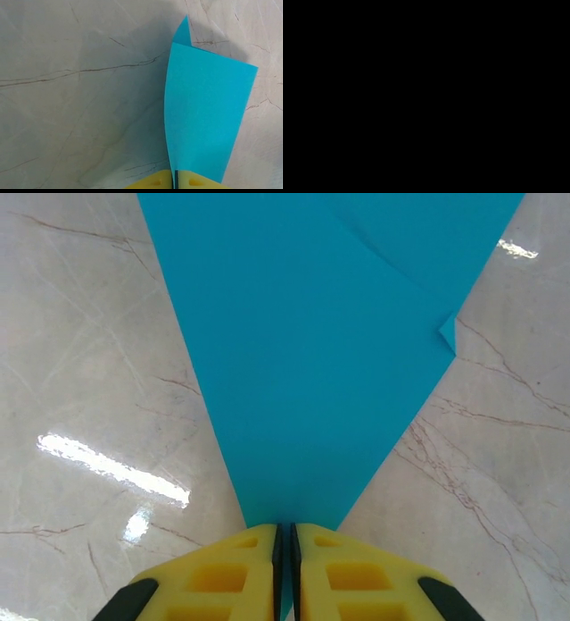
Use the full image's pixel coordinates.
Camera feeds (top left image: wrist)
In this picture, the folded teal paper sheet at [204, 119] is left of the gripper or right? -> Right
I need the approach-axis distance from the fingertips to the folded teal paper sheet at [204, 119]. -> 1.5 in
